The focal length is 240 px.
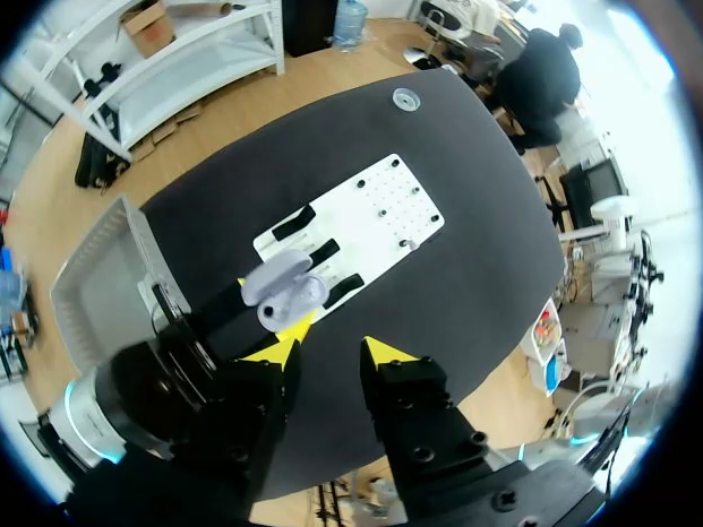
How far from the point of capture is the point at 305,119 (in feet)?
1.256

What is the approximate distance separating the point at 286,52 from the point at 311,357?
6.177ft

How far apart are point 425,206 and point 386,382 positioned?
37.9 centimetres

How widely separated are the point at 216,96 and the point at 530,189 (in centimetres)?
166.8

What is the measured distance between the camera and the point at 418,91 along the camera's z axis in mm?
439

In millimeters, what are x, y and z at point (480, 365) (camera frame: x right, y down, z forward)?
(276, 219, 423)

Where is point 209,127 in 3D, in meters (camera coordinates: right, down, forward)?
(-0.808, -0.787, 1.038)

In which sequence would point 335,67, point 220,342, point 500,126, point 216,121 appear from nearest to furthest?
point 220,342 → point 216,121 → point 335,67 → point 500,126

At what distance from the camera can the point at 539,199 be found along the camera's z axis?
495mm

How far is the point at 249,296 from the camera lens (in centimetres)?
13.0

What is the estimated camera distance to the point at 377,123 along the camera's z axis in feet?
1.343

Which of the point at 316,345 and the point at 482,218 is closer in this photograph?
the point at 316,345

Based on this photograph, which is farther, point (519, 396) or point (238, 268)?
point (519, 396)

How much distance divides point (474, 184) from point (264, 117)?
1200 millimetres

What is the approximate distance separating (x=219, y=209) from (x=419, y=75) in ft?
1.844

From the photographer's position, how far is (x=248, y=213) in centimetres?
35.5

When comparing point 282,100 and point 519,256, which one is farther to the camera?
point 282,100

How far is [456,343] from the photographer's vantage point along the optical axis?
1.351 feet

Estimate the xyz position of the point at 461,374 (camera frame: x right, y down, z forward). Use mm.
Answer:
(224, 226, 412)

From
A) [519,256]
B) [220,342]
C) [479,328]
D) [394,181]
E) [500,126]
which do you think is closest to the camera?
[220,342]

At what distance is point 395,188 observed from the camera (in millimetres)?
398

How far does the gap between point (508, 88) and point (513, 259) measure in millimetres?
1417

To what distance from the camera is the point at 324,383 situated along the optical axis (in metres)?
0.360
